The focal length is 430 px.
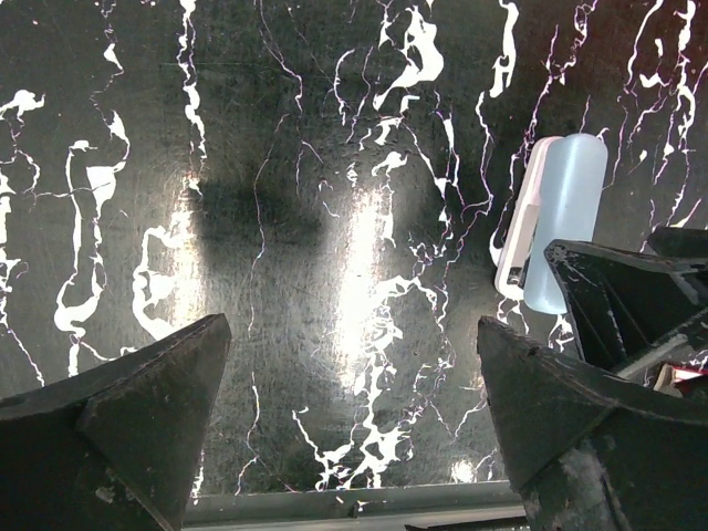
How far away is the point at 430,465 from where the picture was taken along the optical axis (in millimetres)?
317

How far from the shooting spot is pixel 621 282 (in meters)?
0.19

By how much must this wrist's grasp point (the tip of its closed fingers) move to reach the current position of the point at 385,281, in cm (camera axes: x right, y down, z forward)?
(2.1, -1.2, 12.5)

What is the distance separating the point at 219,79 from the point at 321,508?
28.7cm

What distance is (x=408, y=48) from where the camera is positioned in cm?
24.3

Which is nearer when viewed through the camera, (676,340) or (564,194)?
(676,340)

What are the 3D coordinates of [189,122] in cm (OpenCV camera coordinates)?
(-8.8, -7.8, 22.7)

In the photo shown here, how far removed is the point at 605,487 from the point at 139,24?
258mm

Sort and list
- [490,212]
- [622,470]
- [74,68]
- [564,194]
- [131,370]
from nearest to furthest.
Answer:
1. [622,470]
2. [131,370]
3. [74,68]
4. [564,194]
5. [490,212]

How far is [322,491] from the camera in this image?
0.990 feet

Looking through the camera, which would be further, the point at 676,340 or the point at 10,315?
the point at 10,315

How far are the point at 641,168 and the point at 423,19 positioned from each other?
18.4 centimetres

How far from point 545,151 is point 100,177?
0.25 m

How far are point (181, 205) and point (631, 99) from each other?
292 mm

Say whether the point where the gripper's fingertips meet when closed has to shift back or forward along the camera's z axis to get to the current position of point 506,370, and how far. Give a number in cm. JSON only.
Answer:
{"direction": "back", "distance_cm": 3.0}

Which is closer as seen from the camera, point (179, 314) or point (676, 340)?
point (676, 340)

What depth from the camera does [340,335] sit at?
0.28 meters

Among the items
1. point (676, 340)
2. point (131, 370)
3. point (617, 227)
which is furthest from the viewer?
point (617, 227)

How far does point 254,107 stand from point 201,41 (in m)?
0.04

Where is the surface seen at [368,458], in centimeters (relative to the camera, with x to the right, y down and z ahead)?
(0.9, 13.3, 30.3)

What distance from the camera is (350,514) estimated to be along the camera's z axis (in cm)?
31.9

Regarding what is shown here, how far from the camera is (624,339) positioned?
0.622 ft

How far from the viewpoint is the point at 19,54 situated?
203 mm

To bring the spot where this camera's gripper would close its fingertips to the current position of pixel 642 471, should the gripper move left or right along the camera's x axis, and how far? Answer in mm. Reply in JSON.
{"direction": "right", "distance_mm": 45}

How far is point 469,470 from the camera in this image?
32.7 cm

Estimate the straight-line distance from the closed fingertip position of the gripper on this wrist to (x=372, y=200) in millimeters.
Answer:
126

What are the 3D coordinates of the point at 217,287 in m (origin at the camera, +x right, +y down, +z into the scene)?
(-0.080, 0.010, 0.251)
